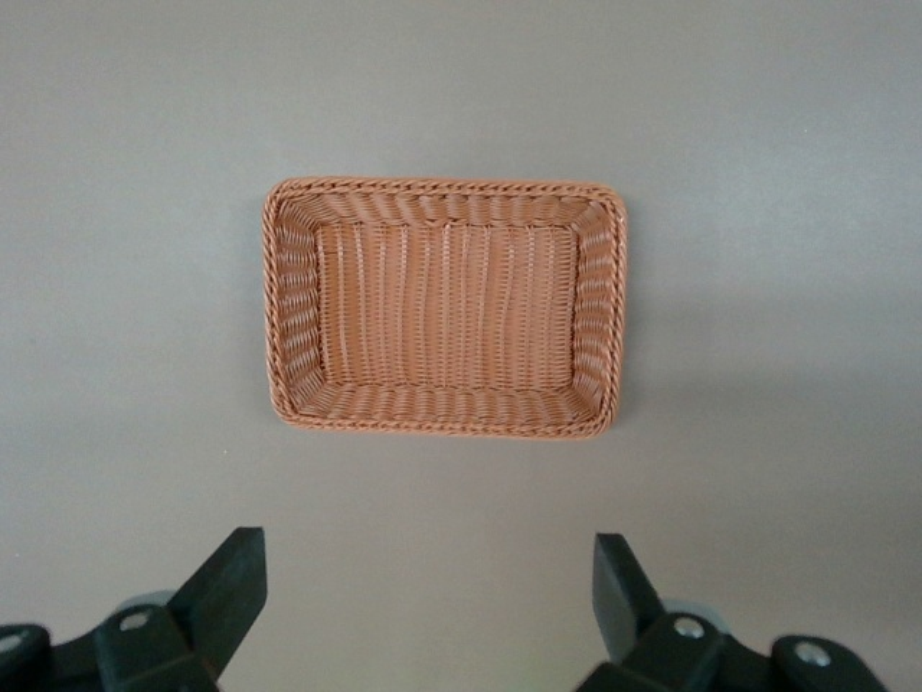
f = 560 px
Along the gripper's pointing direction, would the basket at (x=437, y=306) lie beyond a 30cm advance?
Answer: yes
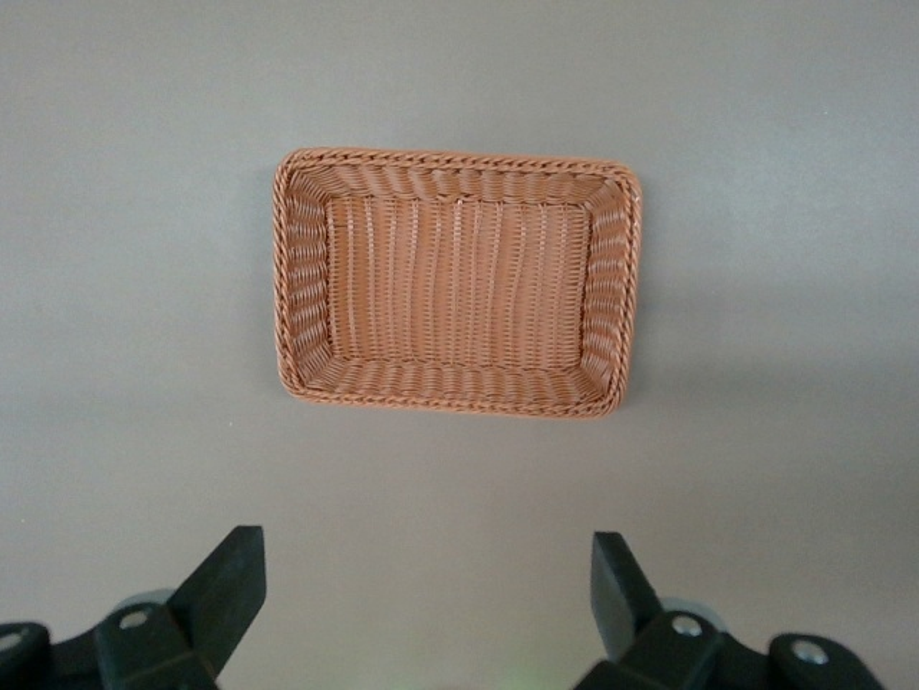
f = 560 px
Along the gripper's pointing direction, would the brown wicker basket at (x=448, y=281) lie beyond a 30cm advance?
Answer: yes
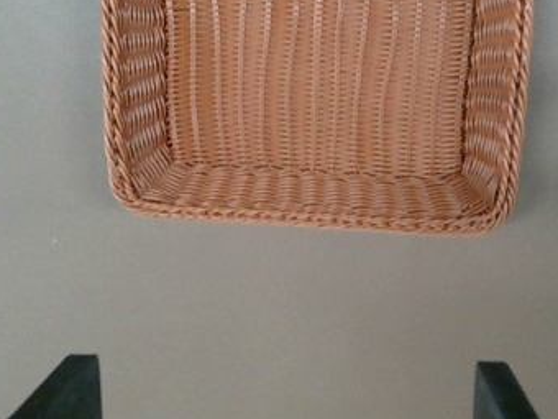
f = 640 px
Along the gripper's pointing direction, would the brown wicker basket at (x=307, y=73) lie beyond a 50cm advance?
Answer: no
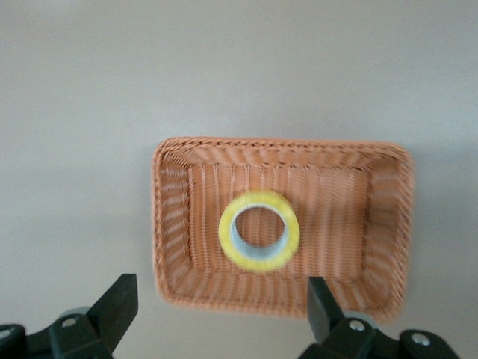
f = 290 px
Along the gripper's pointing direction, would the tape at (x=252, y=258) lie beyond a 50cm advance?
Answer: no
